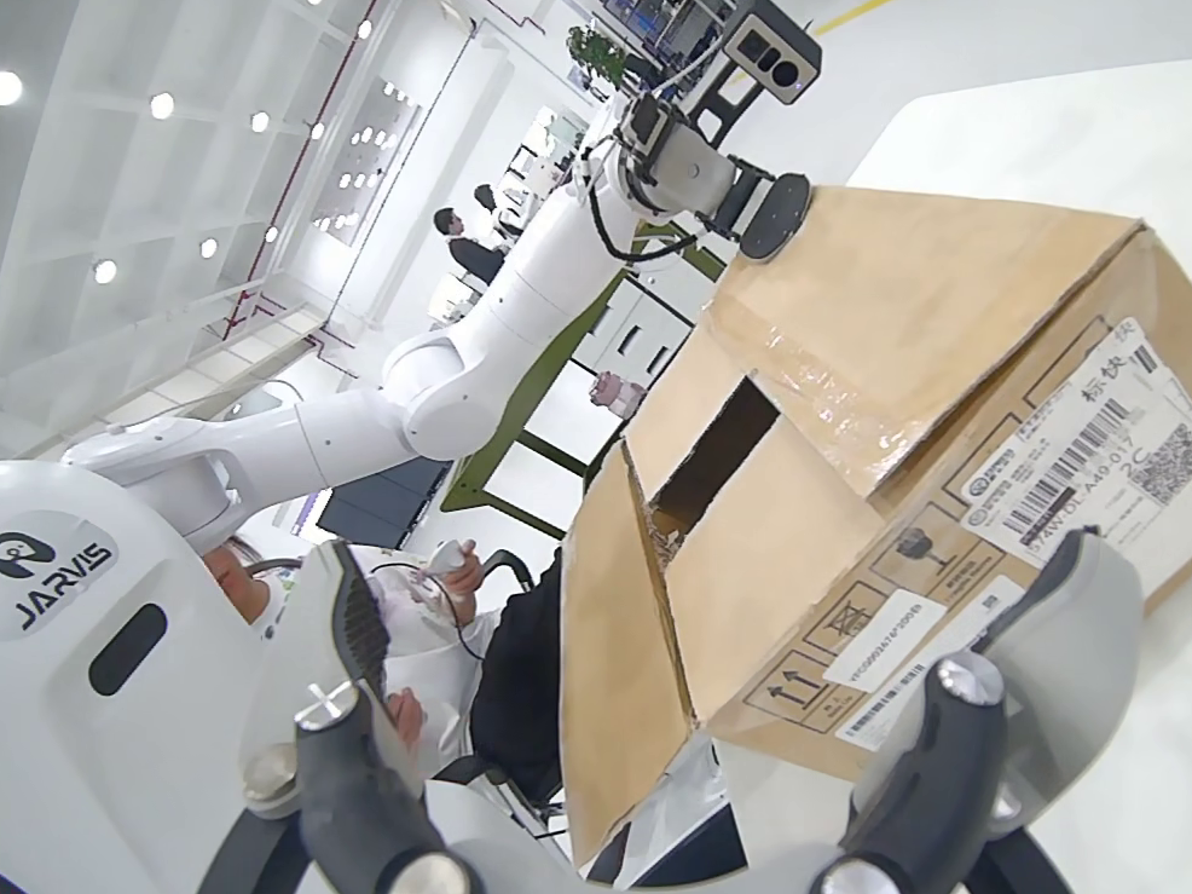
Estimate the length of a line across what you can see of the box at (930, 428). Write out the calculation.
Actual size: about 37.1 cm
Endpoints: (563, 639), (1187, 282)
Size in the image = sqrt((1187 - 563)^2 + (639 - 282)^2) = 719 px
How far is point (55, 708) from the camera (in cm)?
27.5
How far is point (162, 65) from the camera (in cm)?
383.0
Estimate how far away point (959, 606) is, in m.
0.223
